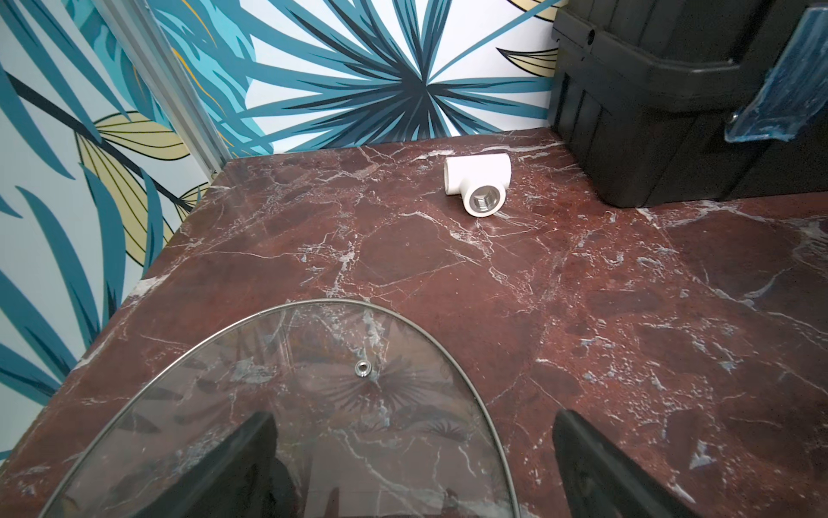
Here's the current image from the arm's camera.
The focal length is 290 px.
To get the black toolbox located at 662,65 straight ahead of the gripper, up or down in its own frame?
You'd move up.
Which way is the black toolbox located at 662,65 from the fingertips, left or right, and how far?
Close to 160 millimetres to the right.
